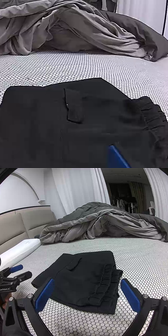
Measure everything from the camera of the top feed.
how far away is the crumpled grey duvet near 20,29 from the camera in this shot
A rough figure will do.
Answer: The crumpled grey duvet near 20,29 sits about 64cm away.
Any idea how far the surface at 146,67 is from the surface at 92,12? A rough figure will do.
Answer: The distance is about 44cm.
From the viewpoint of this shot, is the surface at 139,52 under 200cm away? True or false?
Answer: true
